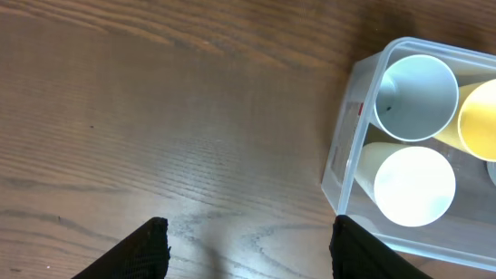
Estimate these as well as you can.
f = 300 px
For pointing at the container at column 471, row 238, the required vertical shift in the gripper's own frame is down.
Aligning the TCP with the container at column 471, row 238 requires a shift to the right.
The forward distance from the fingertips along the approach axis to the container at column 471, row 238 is 8 in.
